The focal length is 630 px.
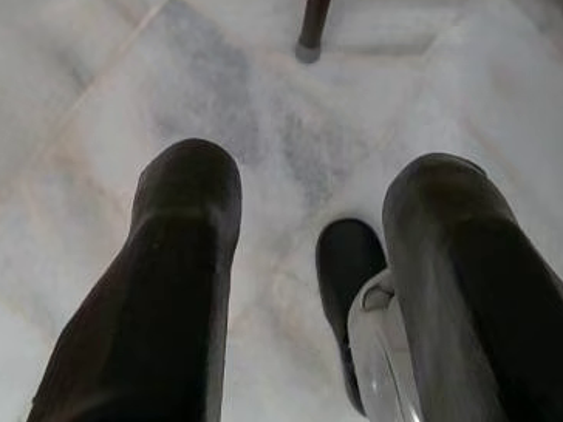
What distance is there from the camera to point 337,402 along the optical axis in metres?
0.649

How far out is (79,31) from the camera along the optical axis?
25.44 inches

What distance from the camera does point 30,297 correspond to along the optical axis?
661 millimetres

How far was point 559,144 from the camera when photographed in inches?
25.05

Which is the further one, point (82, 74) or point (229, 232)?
point (82, 74)

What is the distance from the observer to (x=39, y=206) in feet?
2.154

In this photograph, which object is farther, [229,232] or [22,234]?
[22,234]

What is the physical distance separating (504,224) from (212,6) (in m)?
0.607

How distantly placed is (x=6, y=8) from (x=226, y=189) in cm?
65.9

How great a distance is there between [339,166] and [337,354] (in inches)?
7.50

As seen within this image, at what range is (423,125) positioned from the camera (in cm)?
63.8

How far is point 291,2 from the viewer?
636mm

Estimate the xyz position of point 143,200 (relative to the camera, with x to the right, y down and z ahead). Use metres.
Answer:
(-0.020, -0.002, 0.090)

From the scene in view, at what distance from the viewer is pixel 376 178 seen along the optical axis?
64.1 cm

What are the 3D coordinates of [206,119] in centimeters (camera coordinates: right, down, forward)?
(-7.9, -9.5, 64.4)

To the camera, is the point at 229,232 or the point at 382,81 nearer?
the point at 229,232

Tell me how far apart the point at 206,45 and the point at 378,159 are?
0.704 feet

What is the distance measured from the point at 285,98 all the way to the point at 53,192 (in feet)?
0.863

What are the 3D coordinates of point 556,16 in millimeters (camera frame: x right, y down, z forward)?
(285, -202, 632)

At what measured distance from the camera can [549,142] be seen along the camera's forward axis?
0.636 m

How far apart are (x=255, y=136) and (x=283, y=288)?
0.158 m
